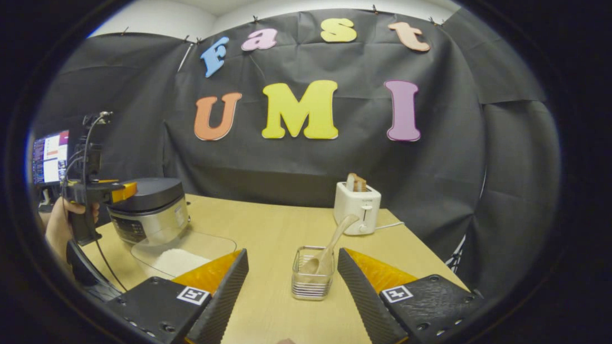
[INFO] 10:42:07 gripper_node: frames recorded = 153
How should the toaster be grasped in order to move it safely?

By its sides, once unplugged and cool.

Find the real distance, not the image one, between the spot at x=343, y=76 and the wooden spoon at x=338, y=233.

Approx. 0.772m

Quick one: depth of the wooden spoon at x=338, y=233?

Approx. 0.344m

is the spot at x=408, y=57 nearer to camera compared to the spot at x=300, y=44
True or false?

True

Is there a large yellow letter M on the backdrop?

Yes, there is.

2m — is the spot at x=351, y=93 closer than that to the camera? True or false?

True

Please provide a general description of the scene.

A light wooden table stands in front of a black fabric backdrop decorated with colourful letters. Several kitchen items rest on the table, and two gripper jaws bearing printed markers extend into view from the bottom. At the left, a person's hand holds another device.

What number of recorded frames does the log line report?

153 frames.

